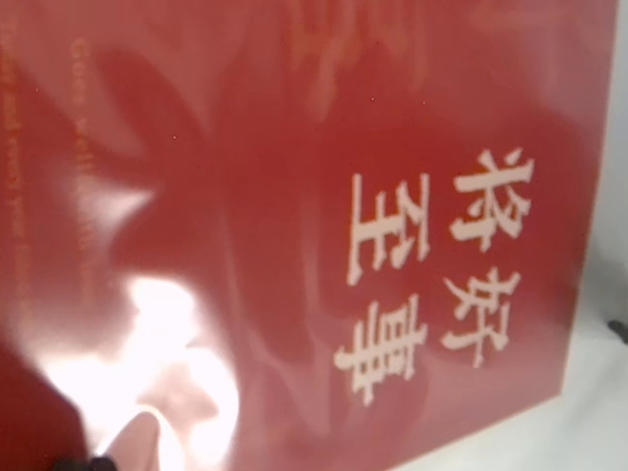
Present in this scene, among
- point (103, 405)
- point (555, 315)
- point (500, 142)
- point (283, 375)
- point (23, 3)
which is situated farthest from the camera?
point (555, 315)

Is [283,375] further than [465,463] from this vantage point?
No

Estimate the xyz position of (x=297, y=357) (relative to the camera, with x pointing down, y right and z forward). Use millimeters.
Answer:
(20, -4, 126)

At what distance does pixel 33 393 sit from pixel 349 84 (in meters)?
0.072

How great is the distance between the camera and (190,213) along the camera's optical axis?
0.339 feet

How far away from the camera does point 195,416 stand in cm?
11.4

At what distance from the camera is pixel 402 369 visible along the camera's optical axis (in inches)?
5.72

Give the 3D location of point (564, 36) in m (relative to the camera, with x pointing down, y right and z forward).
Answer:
(-0.041, 0.050, 0.157)

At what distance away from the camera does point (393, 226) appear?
0.134 metres

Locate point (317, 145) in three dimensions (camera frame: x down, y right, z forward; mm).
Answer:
(-15, 0, 117)

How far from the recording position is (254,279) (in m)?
0.115

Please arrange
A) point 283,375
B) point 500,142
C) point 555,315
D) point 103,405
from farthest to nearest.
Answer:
point 555,315, point 500,142, point 283,375, point 103,405

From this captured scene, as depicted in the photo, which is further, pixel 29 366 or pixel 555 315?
pixel 555 315

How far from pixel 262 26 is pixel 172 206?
3.1cm

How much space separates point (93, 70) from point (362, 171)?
2.16 inches

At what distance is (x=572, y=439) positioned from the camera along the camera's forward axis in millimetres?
196

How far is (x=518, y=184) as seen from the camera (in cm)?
15.5

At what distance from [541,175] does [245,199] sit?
0.076 m

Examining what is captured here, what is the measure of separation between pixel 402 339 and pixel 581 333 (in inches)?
2.38

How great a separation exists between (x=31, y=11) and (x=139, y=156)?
1.04 inches

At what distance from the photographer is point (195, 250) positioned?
0.346 ft

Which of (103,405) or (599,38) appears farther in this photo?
(599,38)

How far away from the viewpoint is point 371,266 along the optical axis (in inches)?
5.21
